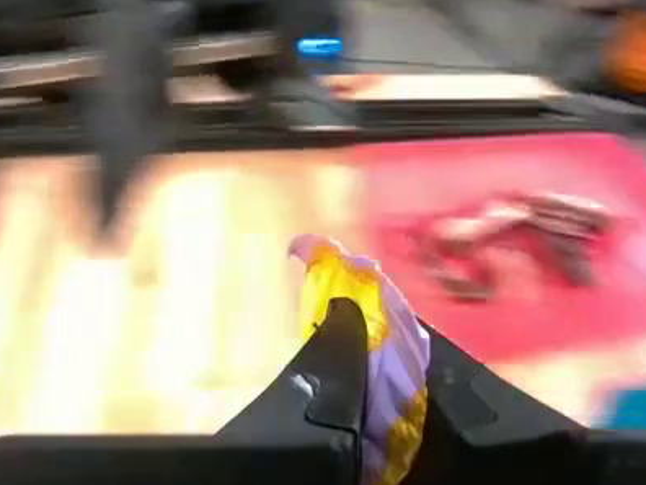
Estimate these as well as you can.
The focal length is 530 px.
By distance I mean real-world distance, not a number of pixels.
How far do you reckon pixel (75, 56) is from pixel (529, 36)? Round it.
3.9 m
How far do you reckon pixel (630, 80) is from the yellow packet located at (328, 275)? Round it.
3.4 m
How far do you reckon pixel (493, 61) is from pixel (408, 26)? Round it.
0.7 m
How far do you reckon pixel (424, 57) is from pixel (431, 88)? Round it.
2.7 m
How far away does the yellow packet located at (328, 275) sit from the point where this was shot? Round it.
0.1 m
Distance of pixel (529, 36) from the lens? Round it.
3.5 m
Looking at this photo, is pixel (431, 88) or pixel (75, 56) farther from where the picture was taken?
pixel (431, 88)
